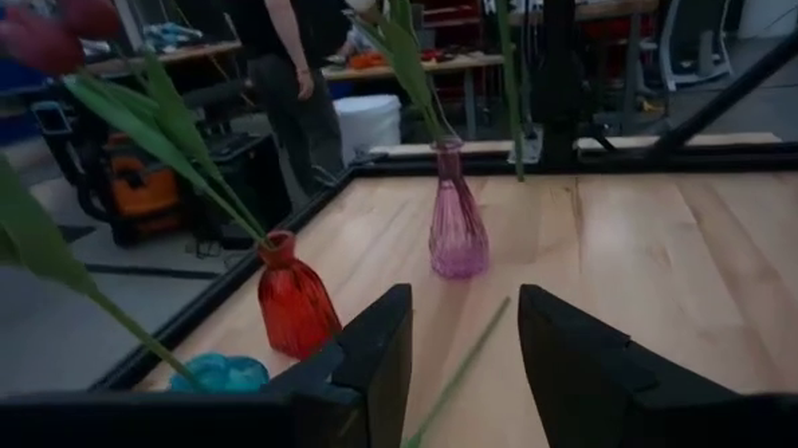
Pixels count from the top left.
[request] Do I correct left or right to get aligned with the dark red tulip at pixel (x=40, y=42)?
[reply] left
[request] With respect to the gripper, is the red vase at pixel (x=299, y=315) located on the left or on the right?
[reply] left
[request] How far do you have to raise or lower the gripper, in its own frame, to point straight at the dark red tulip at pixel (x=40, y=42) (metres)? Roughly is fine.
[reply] 0.07 up
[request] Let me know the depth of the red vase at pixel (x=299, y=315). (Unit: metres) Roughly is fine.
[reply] 0.39
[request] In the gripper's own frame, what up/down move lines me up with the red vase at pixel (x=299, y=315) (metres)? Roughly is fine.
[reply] 0.15 down
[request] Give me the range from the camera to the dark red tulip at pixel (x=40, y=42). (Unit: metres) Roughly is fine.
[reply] 0.27
